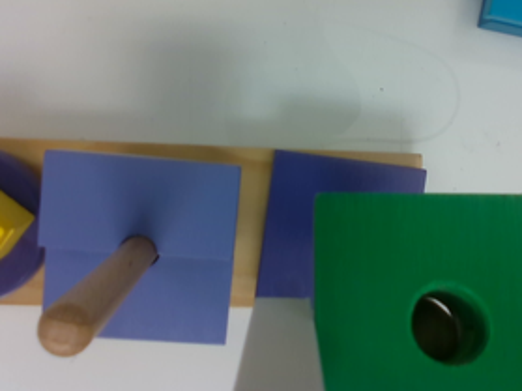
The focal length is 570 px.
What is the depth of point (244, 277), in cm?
30.6
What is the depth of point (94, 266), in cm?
23.5
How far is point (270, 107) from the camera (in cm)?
32.3
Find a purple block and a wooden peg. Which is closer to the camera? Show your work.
Purple block: pixel (103, 199), depth ≈ 23.0 cm
Wooden peg: pixel (75, 318), depth ≈ 14.0 cm
Depths: 14.0 < 23.0
Answer: wooden peg
